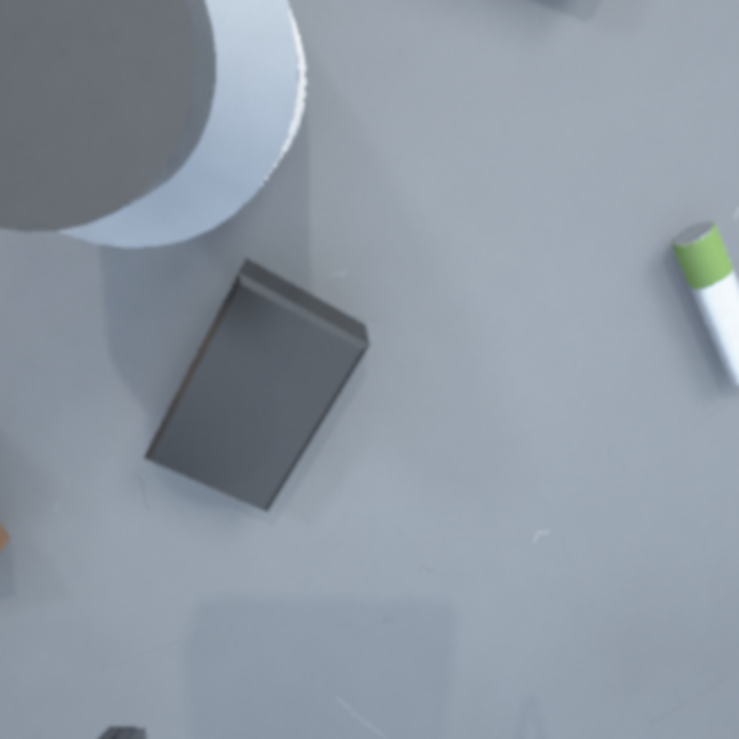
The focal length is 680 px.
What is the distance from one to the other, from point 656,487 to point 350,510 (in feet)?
0.30

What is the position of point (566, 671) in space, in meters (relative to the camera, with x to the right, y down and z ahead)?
(0.067, 0.103, 0.218)

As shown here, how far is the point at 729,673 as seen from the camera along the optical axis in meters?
0.22

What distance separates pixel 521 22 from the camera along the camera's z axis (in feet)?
0.49

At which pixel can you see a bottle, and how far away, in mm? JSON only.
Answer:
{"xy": [50, 31], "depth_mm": 57}

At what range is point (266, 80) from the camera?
81 mm

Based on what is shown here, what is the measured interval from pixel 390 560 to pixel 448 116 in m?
0.12

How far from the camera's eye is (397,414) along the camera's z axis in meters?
0.18

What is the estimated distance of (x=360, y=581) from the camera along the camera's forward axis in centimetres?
19.9

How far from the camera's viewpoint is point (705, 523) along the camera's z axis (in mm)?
200

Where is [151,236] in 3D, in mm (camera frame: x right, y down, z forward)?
(-27, -16, 89)

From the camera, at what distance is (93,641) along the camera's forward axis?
200 mm

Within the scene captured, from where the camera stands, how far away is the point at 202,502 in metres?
0.19

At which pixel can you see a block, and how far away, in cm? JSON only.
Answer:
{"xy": [258, 388], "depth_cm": 15.5}

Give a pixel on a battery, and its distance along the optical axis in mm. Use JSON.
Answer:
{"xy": [720, 303], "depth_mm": 164}
